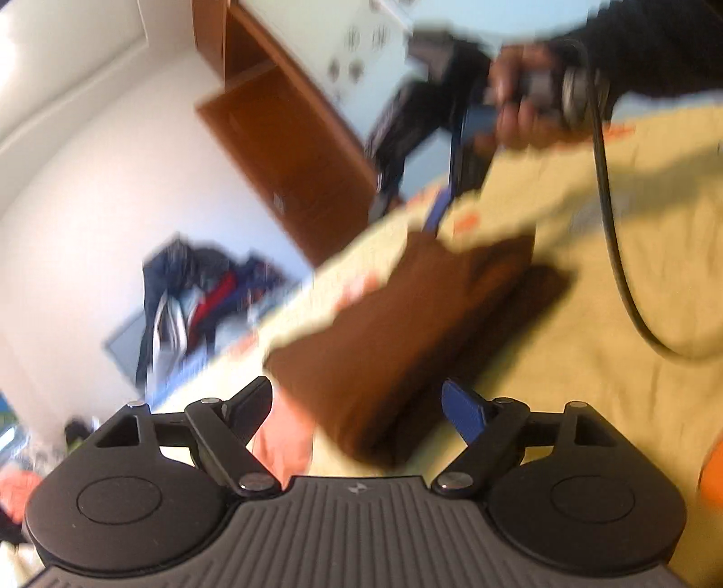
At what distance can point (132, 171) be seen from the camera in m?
2.168

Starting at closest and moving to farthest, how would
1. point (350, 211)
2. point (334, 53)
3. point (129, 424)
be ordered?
point (129, 424) < point (334, 53) < point (350, 211)

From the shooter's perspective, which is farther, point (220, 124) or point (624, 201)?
point (220, 124)

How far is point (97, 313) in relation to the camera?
2198 mm

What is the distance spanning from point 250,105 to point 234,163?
21.04 inches

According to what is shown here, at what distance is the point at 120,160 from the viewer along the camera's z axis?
211.6 cm

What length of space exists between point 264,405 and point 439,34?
338 millimetres

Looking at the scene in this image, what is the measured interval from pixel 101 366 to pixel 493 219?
9.776 feet

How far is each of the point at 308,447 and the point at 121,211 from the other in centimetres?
277.6

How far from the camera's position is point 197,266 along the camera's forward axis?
1966 millimetres

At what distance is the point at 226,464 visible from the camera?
0.067 meters

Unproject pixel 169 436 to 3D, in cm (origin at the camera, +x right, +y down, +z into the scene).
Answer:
(-5.5, 3.9, 8.6)

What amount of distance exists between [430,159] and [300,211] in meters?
1.476

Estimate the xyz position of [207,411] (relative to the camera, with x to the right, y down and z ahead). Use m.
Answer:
(-0.044, 0.031, 0.092)

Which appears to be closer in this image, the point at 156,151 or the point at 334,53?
the point at 334,53

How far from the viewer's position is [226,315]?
2044 millimetres

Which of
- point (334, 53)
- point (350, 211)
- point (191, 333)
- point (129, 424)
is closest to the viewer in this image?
point (129, 424)

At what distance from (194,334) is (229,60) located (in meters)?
2.025

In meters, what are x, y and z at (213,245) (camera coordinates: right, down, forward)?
(-0.930, -0.401, 2.099)

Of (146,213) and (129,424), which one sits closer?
(129,424)

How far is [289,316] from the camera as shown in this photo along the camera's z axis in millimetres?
670

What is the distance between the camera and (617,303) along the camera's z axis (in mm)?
181

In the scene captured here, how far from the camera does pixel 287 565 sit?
4.0cm
